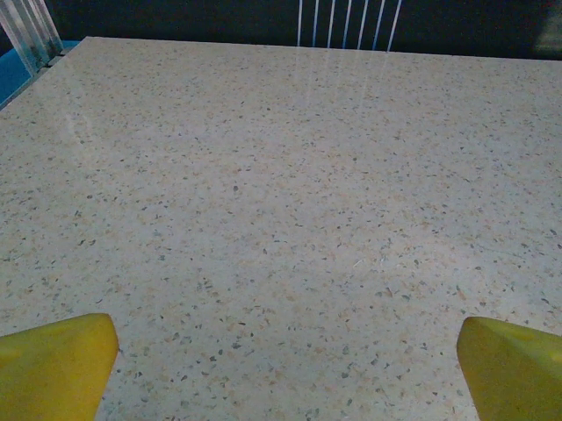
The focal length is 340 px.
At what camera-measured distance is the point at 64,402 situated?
2.91 inches

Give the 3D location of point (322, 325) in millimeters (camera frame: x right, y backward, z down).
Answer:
(21, -173, 59)

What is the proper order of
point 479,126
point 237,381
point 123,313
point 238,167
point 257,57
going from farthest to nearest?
point 257,57
point 479,126
point 238,167
point 123,313
point 237,381

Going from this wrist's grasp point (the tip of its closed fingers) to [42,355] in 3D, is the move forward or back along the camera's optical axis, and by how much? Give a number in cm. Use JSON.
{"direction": "back", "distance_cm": 2.5}

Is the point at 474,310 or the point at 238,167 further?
the point at 238,167

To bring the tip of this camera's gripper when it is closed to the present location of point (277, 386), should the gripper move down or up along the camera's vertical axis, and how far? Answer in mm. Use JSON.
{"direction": "down", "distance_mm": 45}

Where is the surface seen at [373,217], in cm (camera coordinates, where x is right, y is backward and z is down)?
(6.1, -22.4, 0.5)

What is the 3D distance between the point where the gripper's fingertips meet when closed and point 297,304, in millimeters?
89

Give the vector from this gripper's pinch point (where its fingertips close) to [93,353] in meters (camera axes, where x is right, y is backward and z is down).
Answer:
(-0.048, 0.009, 0.002)

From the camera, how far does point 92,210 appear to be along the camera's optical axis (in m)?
0.222

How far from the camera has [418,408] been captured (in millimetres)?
148

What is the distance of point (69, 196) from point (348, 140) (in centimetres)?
21.0

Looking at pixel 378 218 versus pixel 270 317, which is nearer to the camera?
pixel 270 317

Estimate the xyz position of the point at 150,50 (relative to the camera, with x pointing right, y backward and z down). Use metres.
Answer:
(-0.149, -0.389, -0.183)

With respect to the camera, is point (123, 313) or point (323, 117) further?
point (323, 117)

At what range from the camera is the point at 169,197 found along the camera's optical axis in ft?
0.759

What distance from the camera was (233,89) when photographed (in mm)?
331

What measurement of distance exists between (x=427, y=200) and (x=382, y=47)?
26.5 centimetres

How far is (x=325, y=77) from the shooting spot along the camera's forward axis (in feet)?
1.160

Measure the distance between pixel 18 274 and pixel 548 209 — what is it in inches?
13.17

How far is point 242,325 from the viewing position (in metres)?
0.172

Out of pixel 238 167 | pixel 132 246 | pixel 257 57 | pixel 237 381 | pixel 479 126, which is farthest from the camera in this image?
pixel 257 57

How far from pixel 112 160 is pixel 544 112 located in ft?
1.258

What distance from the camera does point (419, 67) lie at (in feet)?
1.228

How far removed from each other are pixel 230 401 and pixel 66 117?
0.273m

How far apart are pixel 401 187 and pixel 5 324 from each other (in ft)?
0.810

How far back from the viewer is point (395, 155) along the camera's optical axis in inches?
10.53
